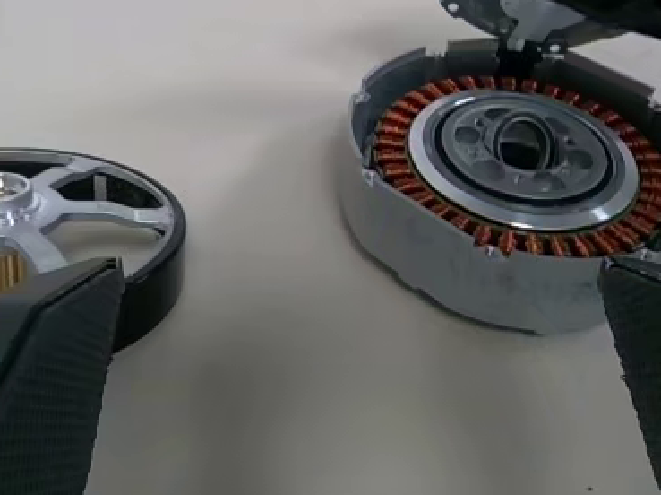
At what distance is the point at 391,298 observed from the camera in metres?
0.177

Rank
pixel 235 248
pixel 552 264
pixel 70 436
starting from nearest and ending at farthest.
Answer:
1. pixel 70 436
2. pixel 552 264
3. pixel 235 248

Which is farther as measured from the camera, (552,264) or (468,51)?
(468,51)

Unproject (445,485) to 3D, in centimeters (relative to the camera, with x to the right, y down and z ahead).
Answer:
(2.2, 4.6, 13.9)

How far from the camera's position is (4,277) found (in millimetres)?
156

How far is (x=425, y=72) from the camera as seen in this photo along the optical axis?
0.686 ft

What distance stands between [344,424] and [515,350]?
4.7 centimetres

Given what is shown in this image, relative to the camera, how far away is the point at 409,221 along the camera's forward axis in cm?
16.5

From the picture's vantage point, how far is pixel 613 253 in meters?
0.163

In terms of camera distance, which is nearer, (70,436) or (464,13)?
(70,436)

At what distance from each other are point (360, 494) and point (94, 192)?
102mm

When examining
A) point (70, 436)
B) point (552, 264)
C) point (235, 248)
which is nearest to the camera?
point (70, 436)

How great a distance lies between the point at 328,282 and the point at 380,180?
0.098 ft

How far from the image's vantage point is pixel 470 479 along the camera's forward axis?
140 mm

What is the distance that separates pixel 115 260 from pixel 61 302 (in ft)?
0.070

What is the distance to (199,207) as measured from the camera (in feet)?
0.630

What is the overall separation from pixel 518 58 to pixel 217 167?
0.316ft

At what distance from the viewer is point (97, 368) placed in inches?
3.61

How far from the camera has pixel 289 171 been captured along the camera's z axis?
207 mm

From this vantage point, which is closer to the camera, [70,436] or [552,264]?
[70,436]

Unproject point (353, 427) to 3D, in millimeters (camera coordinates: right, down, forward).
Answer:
(5, 37, 148)

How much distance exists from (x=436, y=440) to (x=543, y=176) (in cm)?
7.3

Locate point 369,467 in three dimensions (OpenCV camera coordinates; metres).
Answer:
(0.008, 0.043, 0.140)
